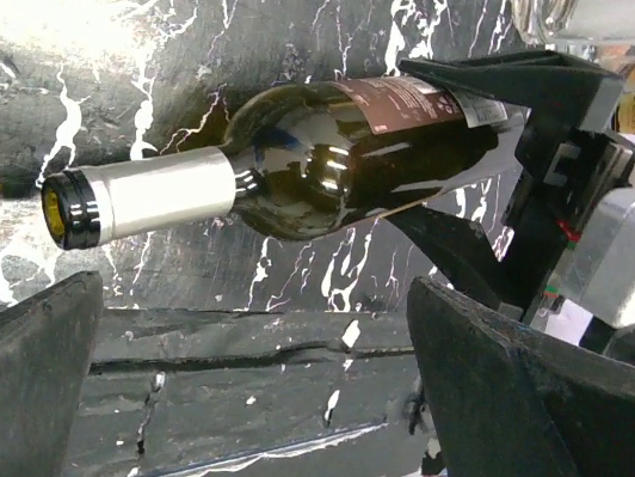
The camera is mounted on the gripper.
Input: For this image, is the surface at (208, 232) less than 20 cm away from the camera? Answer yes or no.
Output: No
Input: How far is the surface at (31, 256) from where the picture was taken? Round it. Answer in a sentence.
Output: The estimated depth of the surface at (31, 256) from the camera is 20 cm.
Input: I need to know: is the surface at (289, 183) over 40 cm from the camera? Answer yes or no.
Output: No
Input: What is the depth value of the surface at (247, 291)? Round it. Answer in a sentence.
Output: The range from the camera to the surface at (247, 291) is 30 cm.
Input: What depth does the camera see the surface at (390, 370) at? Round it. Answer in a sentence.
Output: From the viewpoint of this photo, the surface at (390, 370) is 46 cm away.
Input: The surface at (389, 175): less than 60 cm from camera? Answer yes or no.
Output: Yes
